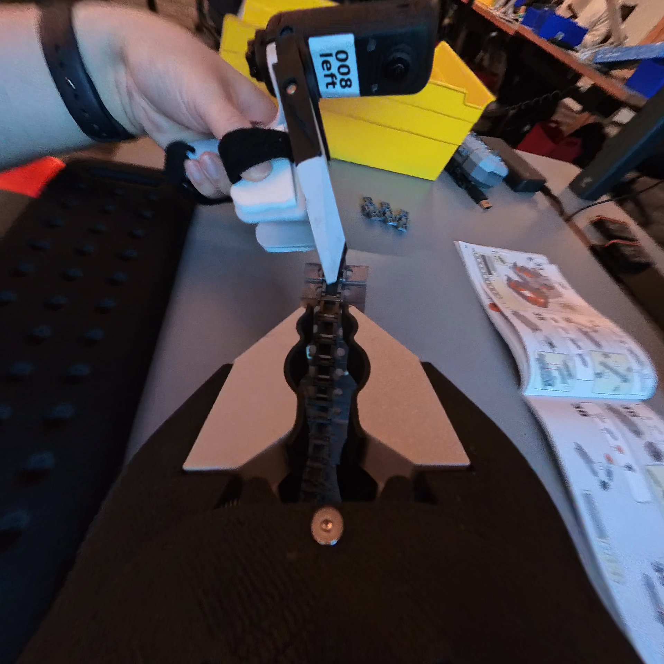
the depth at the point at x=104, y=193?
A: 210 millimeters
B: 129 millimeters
A: 210 millimeters
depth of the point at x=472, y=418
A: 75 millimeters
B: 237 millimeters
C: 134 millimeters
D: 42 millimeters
A: 75 millimeters
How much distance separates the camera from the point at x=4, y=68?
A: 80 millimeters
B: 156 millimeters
B: 156 millimeters
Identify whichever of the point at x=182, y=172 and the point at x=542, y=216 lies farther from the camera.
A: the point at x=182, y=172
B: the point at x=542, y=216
B: the point at x=542, y=216
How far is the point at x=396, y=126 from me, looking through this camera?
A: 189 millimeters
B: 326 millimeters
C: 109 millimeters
B: 326 millimeters
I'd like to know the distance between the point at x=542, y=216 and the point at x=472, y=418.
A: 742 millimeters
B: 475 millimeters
B: 475 millimeters
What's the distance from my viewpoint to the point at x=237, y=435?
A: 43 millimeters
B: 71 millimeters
B: 71 millimeters
